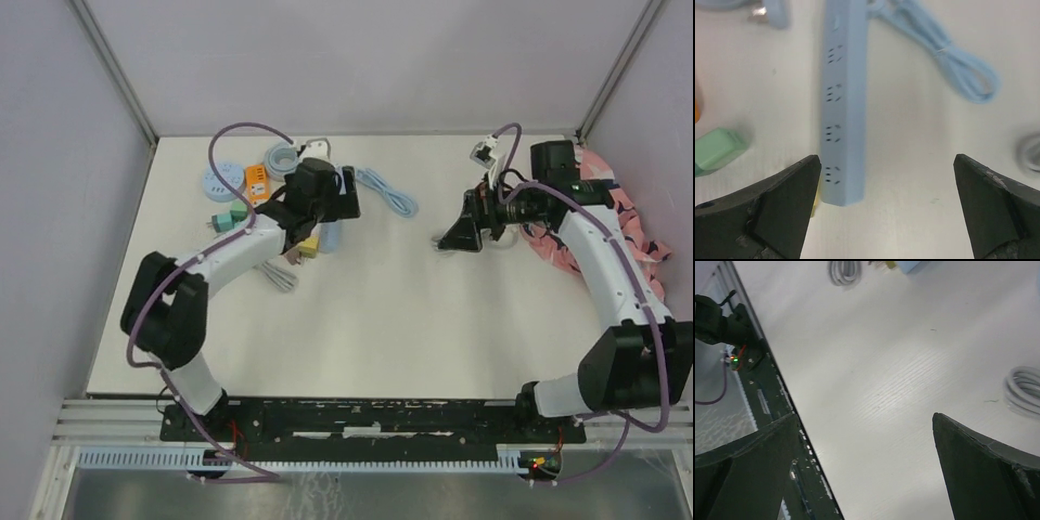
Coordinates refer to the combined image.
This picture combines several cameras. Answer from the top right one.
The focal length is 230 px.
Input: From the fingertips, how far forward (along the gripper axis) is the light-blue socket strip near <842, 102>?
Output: 8.9 cm.
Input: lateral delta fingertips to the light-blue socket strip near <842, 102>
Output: 4.4 cm to the left.
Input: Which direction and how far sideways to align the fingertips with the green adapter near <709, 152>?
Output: 15.8 cm to the left.
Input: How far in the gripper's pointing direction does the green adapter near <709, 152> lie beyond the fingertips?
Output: 3.5 cm.
